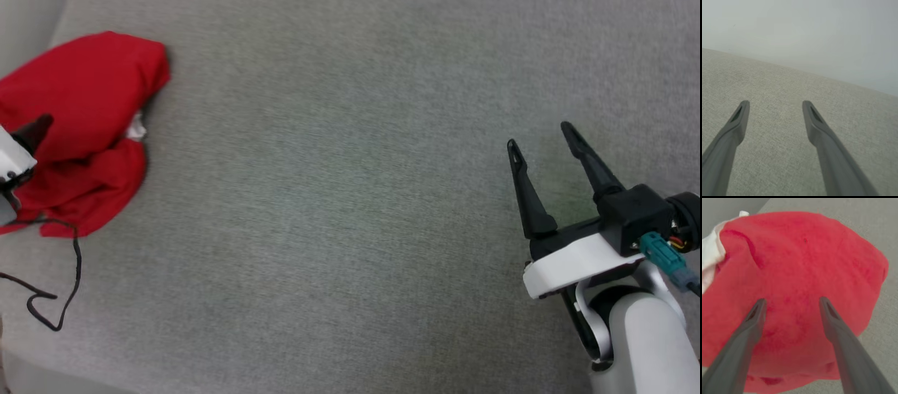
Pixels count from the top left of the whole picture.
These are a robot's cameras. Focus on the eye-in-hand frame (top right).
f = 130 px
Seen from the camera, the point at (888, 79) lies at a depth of 42.0cm.
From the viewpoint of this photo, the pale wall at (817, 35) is 41.5cm away.
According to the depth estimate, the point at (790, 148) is 15.7cm from the camera.
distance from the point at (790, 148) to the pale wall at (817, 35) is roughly 36.3cm
